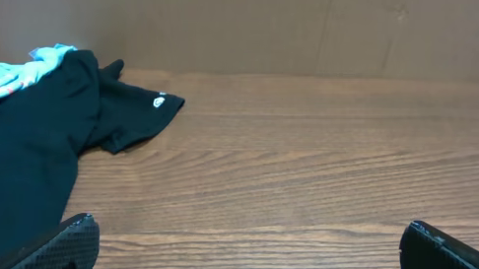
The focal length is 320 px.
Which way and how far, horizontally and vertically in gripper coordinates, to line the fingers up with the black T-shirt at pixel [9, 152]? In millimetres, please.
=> left 239 and down 94
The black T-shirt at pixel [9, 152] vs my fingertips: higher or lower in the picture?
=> higher
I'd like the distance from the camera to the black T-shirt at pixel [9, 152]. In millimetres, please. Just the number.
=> 311
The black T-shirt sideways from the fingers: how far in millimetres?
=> left 239
